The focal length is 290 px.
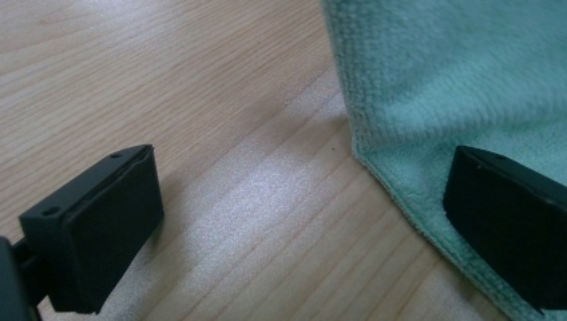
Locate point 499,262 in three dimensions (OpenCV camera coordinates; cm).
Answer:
(5.1, 2.4, 6.9)

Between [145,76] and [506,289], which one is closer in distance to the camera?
[506,289]

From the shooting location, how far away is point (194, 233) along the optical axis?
93mm

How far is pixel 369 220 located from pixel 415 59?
0.167 ft

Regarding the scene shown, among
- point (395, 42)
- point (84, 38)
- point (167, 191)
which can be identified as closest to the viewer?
point (395, 42)

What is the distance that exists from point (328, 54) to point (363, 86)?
51 mm

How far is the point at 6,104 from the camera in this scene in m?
0.109

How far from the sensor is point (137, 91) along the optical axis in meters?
0.113

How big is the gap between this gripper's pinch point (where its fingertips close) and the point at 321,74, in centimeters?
3.9

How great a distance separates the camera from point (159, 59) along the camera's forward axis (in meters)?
0.120

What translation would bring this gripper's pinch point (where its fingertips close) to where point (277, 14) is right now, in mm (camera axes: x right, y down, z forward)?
(-13, -69, 21)

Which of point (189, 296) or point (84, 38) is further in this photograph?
point (84, 38)

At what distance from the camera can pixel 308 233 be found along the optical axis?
94mm

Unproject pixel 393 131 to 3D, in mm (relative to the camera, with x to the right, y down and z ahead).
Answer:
(32, -8, 84)

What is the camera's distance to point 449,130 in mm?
87

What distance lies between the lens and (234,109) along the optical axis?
0.366 ft

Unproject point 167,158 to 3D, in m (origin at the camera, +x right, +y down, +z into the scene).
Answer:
(-0.041, -0.001, 0.103)

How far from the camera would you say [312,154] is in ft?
0.344

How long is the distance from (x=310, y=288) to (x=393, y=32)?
75 millimetres

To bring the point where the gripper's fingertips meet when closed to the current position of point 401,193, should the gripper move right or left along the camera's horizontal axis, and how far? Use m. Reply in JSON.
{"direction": "right", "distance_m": 0.026}

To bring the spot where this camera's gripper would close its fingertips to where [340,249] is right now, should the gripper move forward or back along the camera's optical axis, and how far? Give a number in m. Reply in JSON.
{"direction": "back", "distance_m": 0.019}

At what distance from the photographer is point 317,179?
10.1 cm

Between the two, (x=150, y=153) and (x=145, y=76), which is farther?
(x=145, y=76)

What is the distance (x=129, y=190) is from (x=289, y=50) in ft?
0.283

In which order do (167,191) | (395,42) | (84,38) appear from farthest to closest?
(84,38) → (167,191) → (395,42)

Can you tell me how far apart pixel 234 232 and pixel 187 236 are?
0.049 ft

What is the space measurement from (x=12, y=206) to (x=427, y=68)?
13.7 cm
